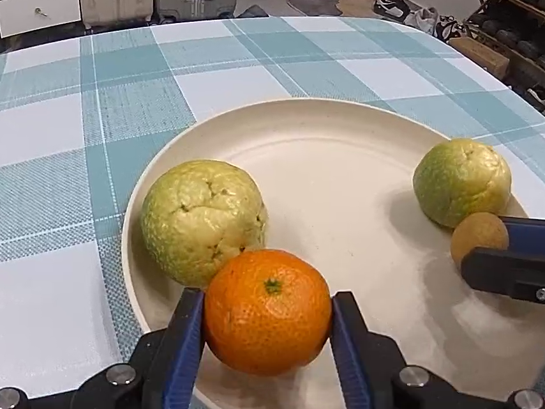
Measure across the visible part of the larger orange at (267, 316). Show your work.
Physical size: about 3.9 cm
Edge pixels: (267, 249), (267, 375)
Size in the image = 375 - 249 = 126 px
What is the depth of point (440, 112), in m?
0.343
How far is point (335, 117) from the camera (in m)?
0.265
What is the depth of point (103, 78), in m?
0.320
